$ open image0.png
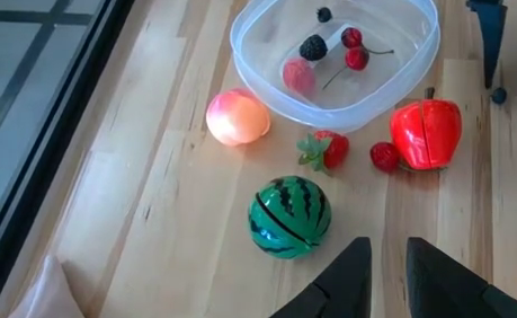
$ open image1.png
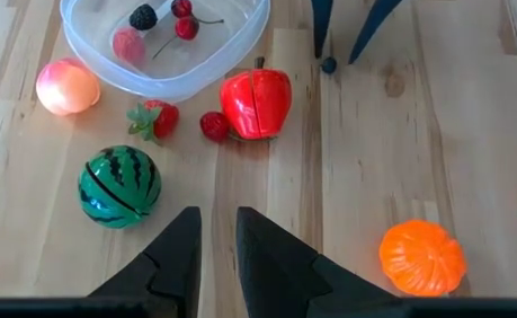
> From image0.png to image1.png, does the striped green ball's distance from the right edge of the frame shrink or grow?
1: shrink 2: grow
2
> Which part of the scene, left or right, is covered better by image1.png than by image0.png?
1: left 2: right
2
